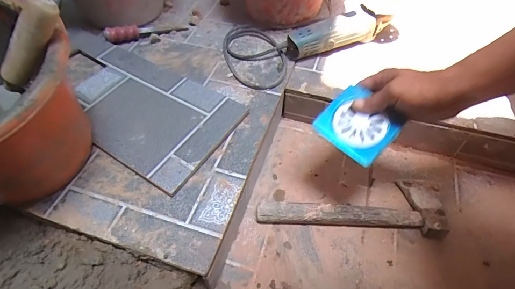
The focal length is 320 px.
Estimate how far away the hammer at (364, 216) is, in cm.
55.4
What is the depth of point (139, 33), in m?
0.71
